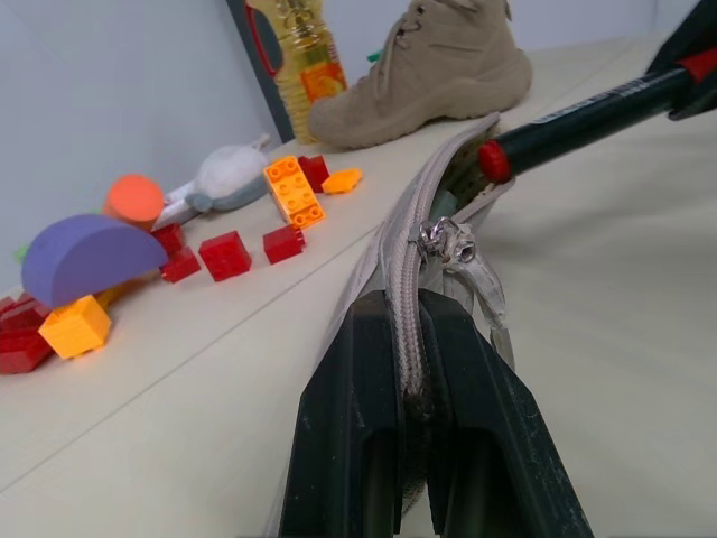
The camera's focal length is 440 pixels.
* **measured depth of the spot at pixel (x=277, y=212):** 17.7 inches
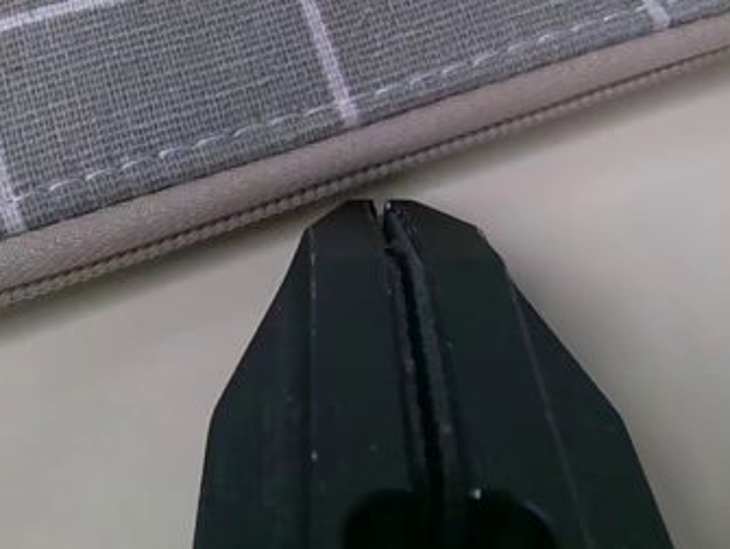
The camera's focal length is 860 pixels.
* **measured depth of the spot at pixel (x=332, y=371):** 2.6 inches
